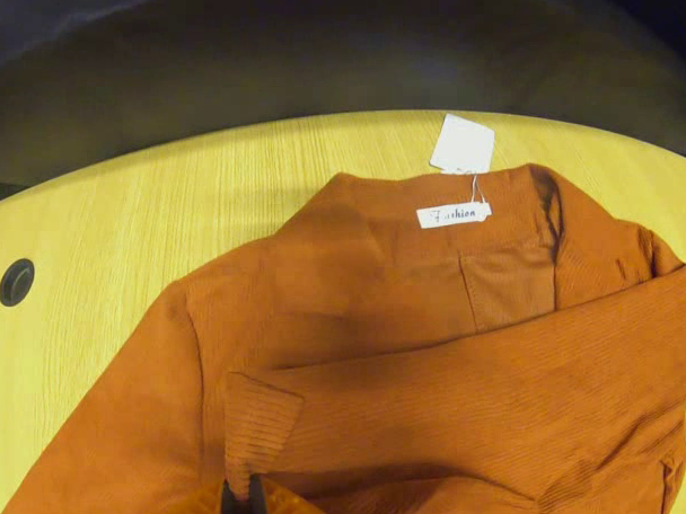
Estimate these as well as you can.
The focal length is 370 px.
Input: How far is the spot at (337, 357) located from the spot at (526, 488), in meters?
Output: Around 0.15 m.
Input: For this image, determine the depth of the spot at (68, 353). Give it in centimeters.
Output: 22 cm or so.
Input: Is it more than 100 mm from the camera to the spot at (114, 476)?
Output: yep
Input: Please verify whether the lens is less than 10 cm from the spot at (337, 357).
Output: nope
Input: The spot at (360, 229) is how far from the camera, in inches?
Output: Around 10 in.
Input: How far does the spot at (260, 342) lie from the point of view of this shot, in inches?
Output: Looks like 8 in.
